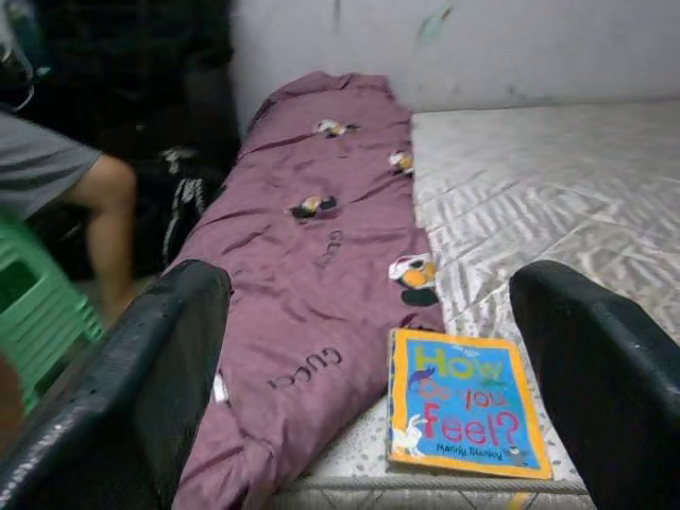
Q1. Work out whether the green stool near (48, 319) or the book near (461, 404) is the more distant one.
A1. the green stool

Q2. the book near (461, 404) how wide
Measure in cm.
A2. 16 cm

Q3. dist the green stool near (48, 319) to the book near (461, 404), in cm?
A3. 93 cm

